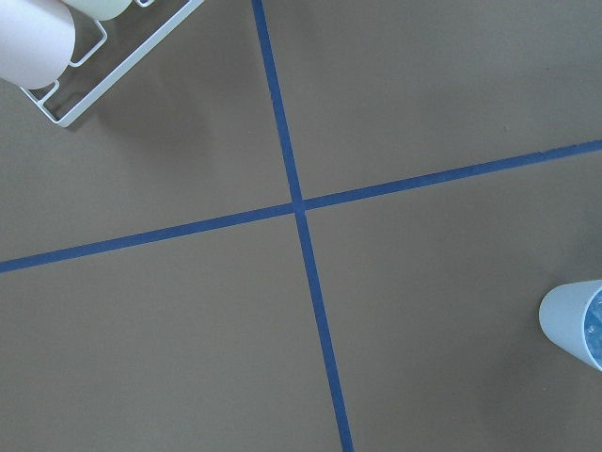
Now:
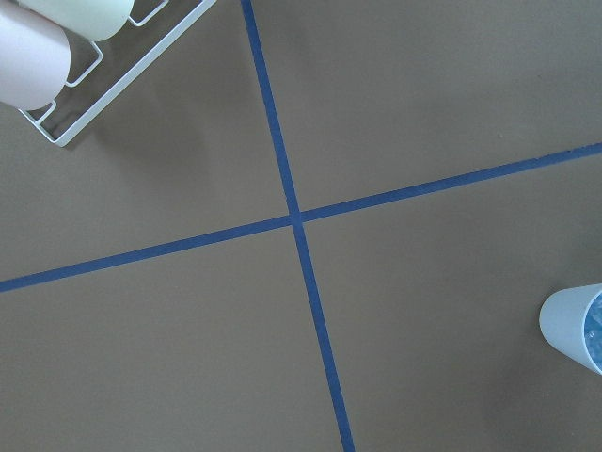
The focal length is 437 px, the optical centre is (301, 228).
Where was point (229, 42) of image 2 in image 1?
[235, 26]
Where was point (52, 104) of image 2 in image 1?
[55, 83]
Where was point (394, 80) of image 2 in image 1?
[401, 69]
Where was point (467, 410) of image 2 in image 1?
[463, 401]
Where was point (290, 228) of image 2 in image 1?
[292, 216]
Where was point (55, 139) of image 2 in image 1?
[57, 120]
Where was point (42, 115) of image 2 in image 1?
[45, 95]
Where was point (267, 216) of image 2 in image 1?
[270, 203]
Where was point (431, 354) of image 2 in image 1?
[430, 345]
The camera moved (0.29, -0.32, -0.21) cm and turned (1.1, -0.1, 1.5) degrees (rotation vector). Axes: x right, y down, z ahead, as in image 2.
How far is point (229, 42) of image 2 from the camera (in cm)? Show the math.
Same point in image 1: (235, 26)
Lens distortion: small
With the camera's turn undone = (235, 26) rotated by (-1.1, 0.1, -1.5) degrees = (231, 38)
Shift in y = 38 − 42 = -4 px, too small to triangulate
Depth ≈ 42.6 cm
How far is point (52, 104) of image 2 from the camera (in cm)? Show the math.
Same point in image 1: (55, 83)
Lens distortion: small
With the camera's turn undone = (55, 83) rotated by (-1.1, 0.1, -1.5) degrees = (54, 99)
Shift in y = 99 − 104 = -5 px, too small to triangulate
Depth ≈ 42.2 cm
